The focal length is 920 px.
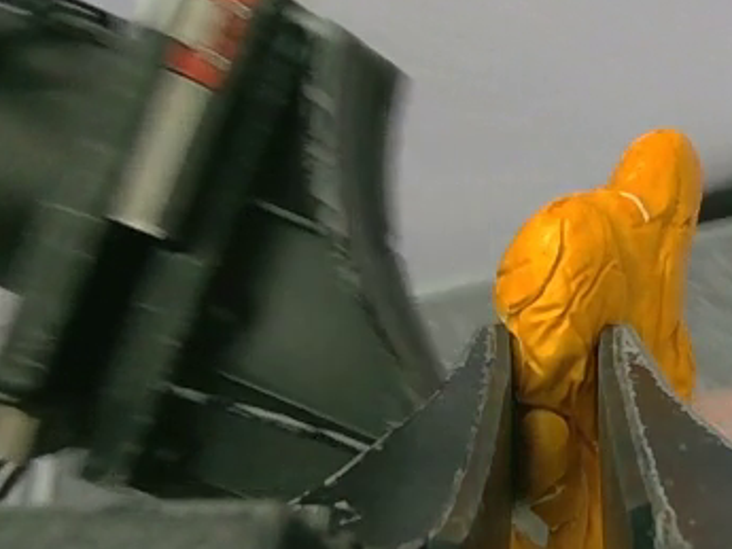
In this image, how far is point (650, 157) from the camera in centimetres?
15.9

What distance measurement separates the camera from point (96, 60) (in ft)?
0.658

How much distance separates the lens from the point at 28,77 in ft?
0.647

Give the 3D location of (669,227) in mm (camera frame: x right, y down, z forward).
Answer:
(53, -8, 154)

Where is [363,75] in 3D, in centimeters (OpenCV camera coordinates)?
(0.0, -4.0, 18.9)

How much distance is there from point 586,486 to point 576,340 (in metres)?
0.021

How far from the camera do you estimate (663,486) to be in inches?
3.11

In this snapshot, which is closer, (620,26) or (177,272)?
(177,272)

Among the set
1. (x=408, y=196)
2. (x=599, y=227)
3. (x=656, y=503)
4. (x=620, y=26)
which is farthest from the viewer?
(x=408, y=196)

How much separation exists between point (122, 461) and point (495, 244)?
0.661 metres

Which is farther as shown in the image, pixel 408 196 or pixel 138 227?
pixel 408 196

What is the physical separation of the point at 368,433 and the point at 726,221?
70.8 cm

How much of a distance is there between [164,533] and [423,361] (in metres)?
0.157

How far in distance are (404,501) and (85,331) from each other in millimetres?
118

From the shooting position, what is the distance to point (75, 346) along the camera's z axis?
18.4 centimetres

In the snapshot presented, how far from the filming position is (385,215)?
0.203 m

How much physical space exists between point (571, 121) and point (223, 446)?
0.630 meters

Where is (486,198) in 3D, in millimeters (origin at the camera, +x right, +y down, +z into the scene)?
(107, -67, 796)

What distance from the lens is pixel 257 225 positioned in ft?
0.617

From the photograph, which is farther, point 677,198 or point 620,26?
point 620,26

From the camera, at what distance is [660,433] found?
9.2cm

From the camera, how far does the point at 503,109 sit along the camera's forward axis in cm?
74.8

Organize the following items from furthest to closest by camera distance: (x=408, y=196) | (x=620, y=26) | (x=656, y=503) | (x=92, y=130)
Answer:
(x=408, y=196)
(x=620, y=26)
(x=92, y=130)
(x=656, y=503)
